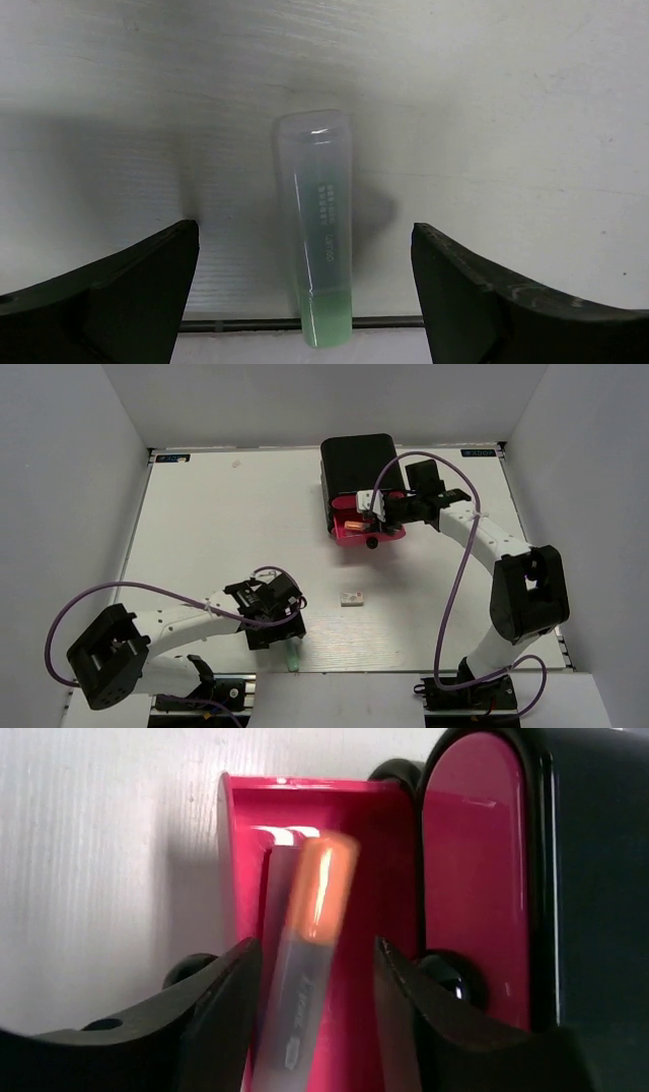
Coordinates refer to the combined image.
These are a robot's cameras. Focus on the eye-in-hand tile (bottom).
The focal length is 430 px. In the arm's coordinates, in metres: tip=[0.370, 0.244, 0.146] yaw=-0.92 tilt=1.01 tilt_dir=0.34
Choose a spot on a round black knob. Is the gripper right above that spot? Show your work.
Round black knob: pixel (452, 977)
Going straight down, the gripper lands at: (301, 946)
Gap right in the picture ≈ 0.034 m
Gap up in the picture ≈ -0.008 m
Picture right, in the arm's axes = (cos(yaw), sin(yaw)) = (cos(-0.92), sin(-0.92)) = (0.606, -0.796)
Picture up, in the arm's axes = (-sin(yaw), cos(yaw)) = (0.796, 0.606)
Move = gap right × picture right + gap up × picture up = 0.034 × (0.606, -0.796) + (-0.008) × (0.796, 0.606) = (0.014, -0.032) m
Target = tip + move = (0.370, 0.244) + (0.014, -0.032) = (0.384, 0.212) m
Length of the move = √(0.014² + (-0.032)²) = 0.035 m
Lined up (within 0.02 m)? 0.035 ≥ 0.02, so no
